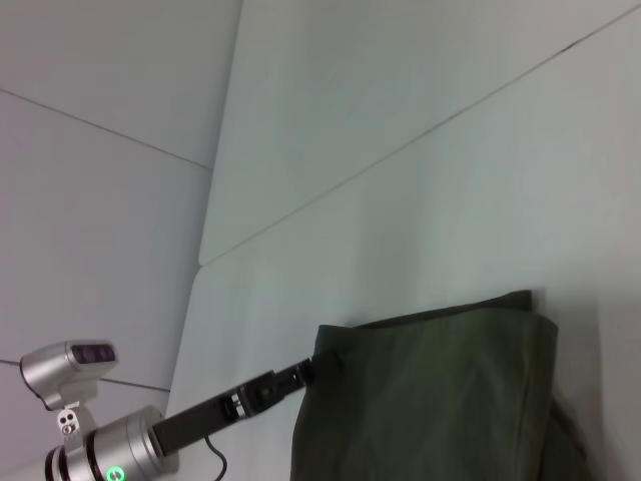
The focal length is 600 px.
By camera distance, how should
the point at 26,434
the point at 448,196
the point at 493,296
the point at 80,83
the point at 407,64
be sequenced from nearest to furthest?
1. the point at 493,296
2. the point at 448,196
3. the point at 407,64
4. the point at 26,434
5. the point at 80,83

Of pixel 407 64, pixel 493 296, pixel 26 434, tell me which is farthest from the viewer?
pixel 26 434

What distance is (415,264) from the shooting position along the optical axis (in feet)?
1.637

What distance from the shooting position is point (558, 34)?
17.20 inches

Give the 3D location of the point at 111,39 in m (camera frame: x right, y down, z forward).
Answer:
(-0.375, -0.354, 1.068)

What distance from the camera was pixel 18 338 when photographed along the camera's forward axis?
34.67 inches

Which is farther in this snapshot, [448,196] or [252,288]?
[252,288]

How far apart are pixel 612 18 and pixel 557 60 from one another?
0.142 feet

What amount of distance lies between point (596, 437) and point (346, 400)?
23.0 centimetres

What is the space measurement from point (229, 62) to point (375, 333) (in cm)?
83.9

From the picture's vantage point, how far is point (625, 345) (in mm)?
325

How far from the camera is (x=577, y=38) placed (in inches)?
16.54

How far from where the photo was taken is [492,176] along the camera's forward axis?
451 mm

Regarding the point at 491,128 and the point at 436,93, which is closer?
the point at 491,128

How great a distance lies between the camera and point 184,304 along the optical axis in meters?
1.021

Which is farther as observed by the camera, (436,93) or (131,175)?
(131,175)

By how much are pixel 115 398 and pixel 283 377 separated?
0.520 meters

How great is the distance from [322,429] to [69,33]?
2.739 ft

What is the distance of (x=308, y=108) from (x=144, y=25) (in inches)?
19.57

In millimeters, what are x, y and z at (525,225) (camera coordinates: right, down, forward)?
(133, -11, 410)

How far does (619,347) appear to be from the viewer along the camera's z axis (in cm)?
32.7

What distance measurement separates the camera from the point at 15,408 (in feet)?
2.813

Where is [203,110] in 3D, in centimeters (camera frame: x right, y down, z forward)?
(-22.9, -24.6, 113.5)
